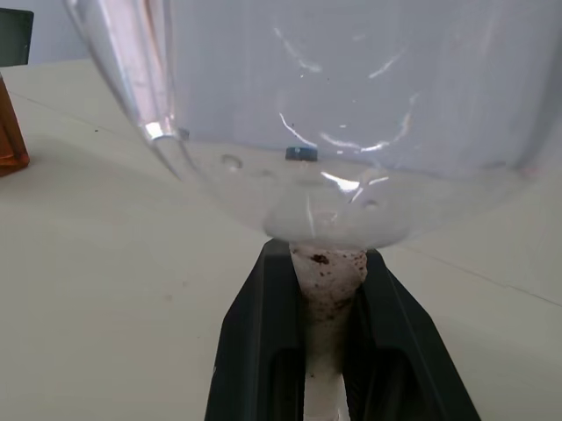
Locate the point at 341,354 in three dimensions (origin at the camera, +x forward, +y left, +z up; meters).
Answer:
(0.071, -0.013, -0.030)

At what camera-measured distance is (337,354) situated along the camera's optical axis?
0.233ft

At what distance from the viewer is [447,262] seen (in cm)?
19.7

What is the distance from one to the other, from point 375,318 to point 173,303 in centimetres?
12.7

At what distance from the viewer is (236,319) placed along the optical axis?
0.206 feet

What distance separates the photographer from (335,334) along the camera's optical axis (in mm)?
69

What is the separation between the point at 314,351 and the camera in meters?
0.070

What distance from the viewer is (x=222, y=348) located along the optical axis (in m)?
0.059

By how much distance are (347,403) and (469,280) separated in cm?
15.2

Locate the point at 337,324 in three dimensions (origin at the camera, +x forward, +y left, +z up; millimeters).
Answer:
(68, -12, -23)

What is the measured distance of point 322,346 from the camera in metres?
0.070

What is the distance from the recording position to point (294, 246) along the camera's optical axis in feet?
0.226

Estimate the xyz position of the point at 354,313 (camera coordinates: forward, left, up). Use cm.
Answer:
(6.7, -1.5, -2.0)

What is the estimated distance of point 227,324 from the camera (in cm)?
6.3
